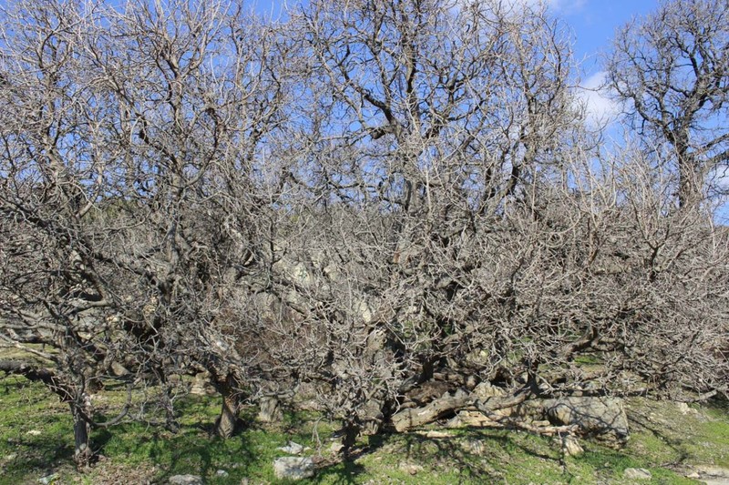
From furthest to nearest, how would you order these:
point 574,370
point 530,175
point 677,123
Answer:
point 677,123
point 530,175
point 574,370

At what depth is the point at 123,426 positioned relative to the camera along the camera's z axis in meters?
8.30

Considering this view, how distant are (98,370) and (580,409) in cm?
758

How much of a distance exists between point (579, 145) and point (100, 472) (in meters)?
6.67

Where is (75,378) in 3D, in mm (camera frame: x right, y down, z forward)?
(-2901, 1371, 5906)

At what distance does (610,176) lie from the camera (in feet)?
20.0

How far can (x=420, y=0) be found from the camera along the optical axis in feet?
30.3

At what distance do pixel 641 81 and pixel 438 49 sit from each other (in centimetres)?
1151

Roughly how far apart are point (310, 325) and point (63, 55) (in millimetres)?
4145

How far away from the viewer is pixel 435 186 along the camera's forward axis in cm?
759

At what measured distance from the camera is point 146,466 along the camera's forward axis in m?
7.29

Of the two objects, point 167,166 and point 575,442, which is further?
point 575,442

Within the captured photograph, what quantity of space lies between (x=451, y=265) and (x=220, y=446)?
410cm

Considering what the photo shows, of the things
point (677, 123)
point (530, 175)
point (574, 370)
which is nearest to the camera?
point (574, 370)

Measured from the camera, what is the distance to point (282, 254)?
7.24 meters

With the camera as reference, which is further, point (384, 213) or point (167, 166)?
point (384, 213)

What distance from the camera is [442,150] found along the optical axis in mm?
7141

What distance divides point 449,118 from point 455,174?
1.38 m

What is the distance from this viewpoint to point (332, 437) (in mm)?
8641

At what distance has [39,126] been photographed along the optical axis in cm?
595

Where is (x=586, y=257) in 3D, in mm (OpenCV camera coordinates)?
(2494, 164, 6621)

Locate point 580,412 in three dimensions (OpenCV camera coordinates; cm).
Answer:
(364, 288, 994)

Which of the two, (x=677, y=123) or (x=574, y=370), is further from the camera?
(x=677, y=123)
